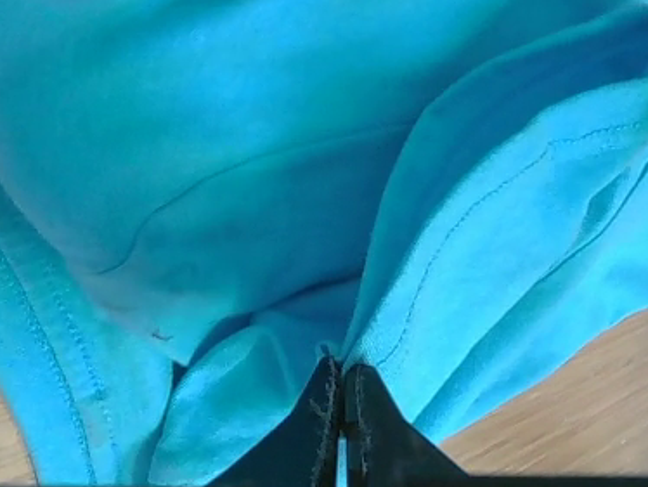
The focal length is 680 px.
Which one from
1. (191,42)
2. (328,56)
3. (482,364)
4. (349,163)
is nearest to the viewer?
(191,42)

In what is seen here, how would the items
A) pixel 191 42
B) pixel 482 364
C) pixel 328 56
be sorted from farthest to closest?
pixel 482 364 → pixel 328 56 → pixel 191 42

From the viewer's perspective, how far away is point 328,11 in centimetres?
15.0

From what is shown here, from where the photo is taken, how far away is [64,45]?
0.121 m

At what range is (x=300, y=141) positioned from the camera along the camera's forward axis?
167 mm

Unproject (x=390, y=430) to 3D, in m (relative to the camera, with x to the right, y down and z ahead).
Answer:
(0.010, 0.028, 0.100)

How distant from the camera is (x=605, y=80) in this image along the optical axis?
18.0 cm

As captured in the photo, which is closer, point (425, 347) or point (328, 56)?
point (328, 56)

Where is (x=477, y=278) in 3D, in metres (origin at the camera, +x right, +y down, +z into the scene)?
(0.042, 0.010, 0.186)

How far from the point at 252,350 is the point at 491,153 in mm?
82

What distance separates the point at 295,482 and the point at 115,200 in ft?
0.256

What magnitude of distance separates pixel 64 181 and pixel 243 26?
0.046 meters

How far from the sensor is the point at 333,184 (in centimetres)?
17.8

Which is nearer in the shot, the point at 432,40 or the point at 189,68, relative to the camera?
the point at 189,68

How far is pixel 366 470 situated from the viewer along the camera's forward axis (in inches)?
3.31

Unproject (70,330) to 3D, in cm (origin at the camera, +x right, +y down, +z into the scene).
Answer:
(-6.0, 2.1, 16.4)

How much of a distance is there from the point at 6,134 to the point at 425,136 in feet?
0.320

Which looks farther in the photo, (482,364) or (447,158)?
(482,364)

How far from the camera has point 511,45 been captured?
193mm

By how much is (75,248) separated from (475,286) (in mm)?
105

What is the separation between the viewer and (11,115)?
120 mm

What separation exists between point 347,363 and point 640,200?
0.171 metres

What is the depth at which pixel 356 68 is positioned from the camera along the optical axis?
16.5 centimetres
